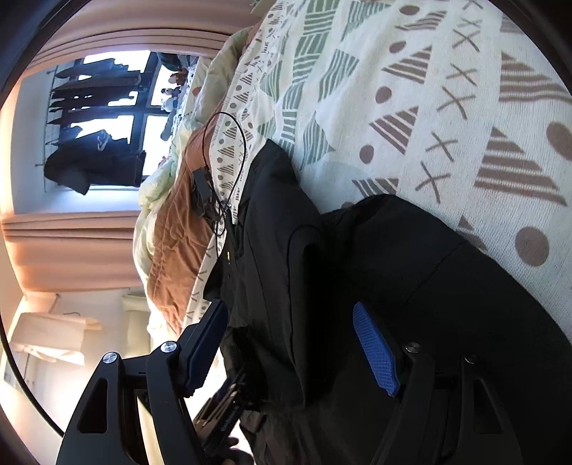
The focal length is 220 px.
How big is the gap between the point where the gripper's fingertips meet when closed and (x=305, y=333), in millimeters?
37

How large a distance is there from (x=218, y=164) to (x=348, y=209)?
43.7 centimetres

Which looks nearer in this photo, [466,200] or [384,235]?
[466,200]

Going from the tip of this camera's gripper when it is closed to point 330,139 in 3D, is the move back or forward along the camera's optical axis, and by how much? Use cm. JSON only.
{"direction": "forward", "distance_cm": 4.4}

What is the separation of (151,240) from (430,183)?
811 mm

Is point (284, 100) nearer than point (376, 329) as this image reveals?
No

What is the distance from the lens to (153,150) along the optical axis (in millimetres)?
1856

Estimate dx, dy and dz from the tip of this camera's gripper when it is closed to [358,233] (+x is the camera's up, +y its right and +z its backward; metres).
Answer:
(0.045, 0.042, -0.003)

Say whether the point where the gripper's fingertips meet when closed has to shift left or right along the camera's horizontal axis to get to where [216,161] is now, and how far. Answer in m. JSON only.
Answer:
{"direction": "left", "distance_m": 0.176}

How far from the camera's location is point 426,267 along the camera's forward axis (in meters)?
0.089

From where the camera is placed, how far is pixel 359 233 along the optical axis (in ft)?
0.431

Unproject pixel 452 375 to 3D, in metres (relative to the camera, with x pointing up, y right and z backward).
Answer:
(-0.048, 0.061, -0.055)

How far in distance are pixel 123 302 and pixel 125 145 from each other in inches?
55.10

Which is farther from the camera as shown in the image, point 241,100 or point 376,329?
point 241,100

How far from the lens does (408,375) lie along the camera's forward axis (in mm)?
61

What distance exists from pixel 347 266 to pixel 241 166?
38.9 centimetres

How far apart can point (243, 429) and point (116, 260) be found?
160.2 cm

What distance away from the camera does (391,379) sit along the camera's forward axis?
62mm

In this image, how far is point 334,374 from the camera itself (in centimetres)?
14.7

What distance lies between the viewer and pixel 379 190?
0.129 m

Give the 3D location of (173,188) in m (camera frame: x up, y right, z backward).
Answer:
(0.191, -0.383, -0.646)

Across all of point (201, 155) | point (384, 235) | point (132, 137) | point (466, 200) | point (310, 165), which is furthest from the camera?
point (132, 137)

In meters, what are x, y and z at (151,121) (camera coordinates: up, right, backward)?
(1.303, -1.435, -1.703)

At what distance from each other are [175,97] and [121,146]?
0.732 m

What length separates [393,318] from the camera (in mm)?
103

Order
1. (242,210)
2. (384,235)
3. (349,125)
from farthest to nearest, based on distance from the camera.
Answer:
(242,210), (349,125), (384,235)

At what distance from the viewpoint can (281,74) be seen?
9.84 inches
